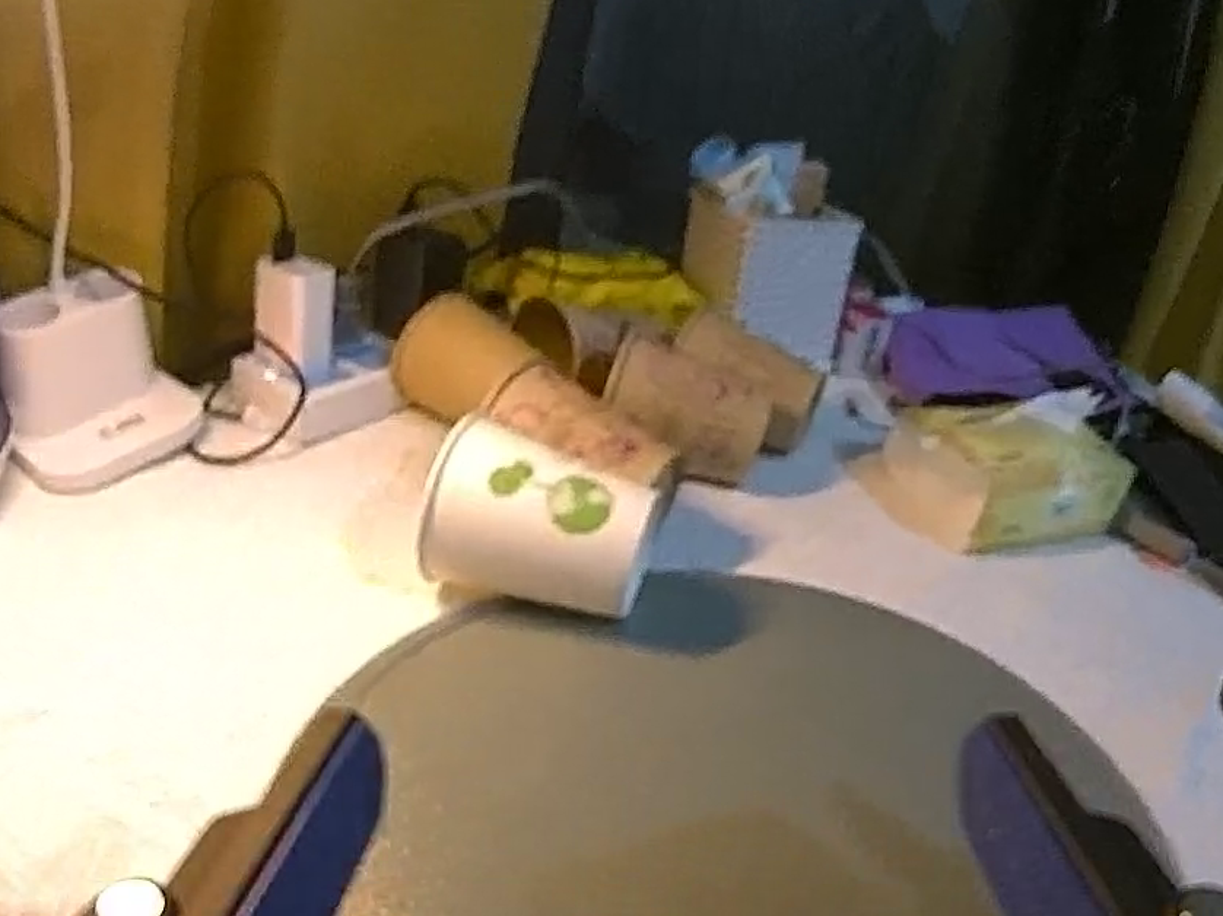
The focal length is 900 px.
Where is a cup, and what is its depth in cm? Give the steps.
Position in the image: (518, 518)
Edges: (424, 488), (647, 558)
Size in the image = √((647 − 424)² + (558 − 488)²) = 234 px
True size ≈ 8.9 cm
Depth = focal length × true size / size in the image = 900 × 8.9 / 234 = 34.2 cm
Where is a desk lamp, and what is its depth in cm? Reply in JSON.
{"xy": [97, 413], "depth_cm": 40.8}
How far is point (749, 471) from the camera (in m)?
0.513
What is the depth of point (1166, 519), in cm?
52.0
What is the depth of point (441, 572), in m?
0.348
